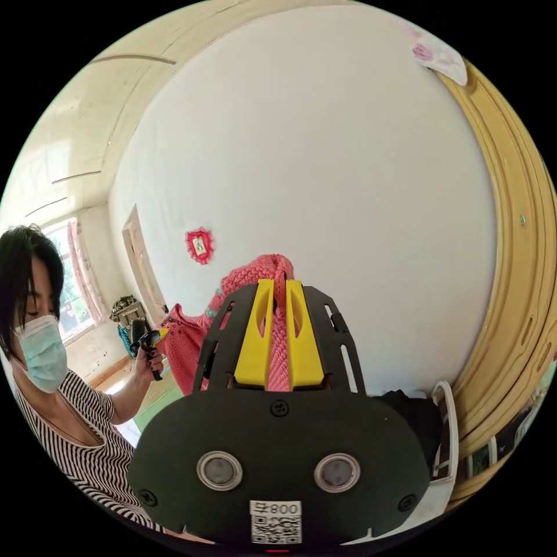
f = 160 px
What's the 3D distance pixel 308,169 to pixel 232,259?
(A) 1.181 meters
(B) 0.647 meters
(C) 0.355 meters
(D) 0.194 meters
(B) 0.647 meters

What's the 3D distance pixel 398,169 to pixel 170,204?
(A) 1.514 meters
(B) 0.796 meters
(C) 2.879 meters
(A) 1.514 meters

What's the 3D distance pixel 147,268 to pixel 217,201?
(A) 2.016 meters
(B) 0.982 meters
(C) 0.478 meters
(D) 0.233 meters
(A) 2.016 meters

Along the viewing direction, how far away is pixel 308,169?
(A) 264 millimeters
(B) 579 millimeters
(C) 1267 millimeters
(B) 579 millimeters

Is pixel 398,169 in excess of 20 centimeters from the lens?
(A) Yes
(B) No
(A) Yes

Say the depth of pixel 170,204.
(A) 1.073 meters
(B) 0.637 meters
(A) 1.073 meters

